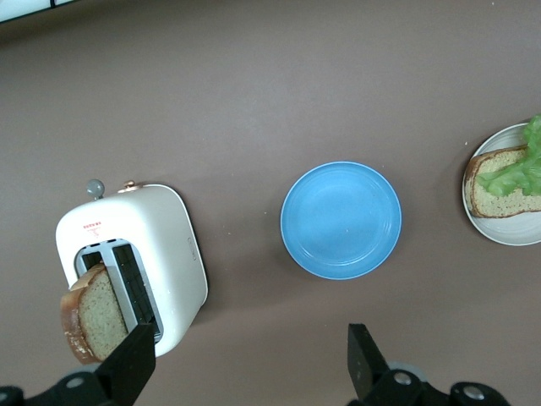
Measured from the gripper's fingertips, the farther of the slice at (93, 320) and the blue plate at (341, 220) is the blue plate.
The vertical direction in the picture that takes the slice at (93, 320) to the toaster at (136, 230) is up.
To be horizontally centred in the photo, the toaster at (136, 230) would need to move right.
